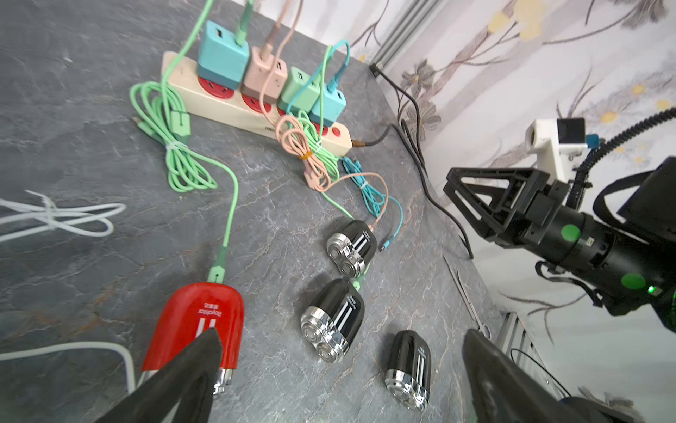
**Question:** How should the gripper move sideways to get away from the teal charger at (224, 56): to the left or to the right?
**Answer:** right

**Question:** As seen in the frame, on which horizontal side of the fingertips is the power strip?
**Answer:** left

